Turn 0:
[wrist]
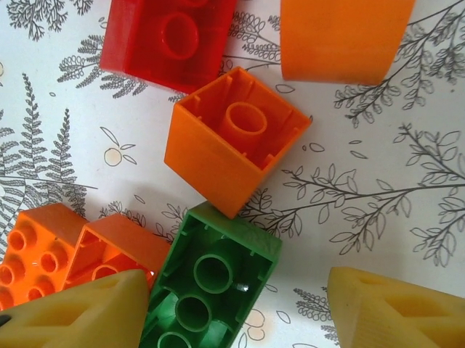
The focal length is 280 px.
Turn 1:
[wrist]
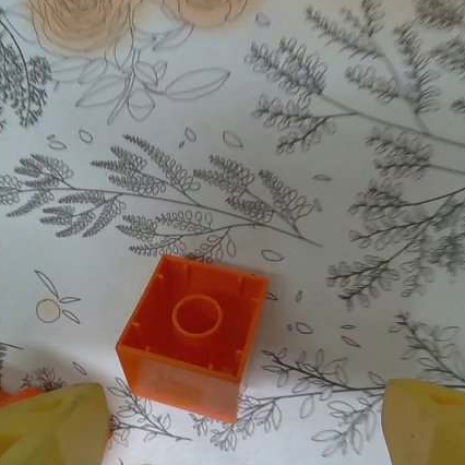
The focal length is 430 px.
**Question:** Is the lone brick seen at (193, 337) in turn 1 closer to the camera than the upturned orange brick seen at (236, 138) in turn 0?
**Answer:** Nope

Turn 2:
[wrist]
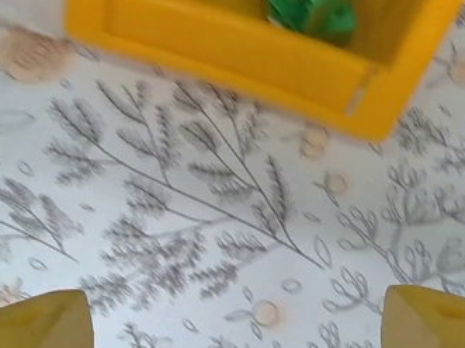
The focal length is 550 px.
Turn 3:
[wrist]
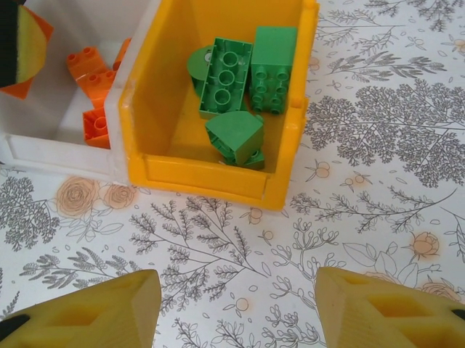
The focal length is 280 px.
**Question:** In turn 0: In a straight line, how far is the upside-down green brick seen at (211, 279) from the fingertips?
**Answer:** 9 mm

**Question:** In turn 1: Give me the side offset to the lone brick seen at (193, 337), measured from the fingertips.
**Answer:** Left: 13 mm

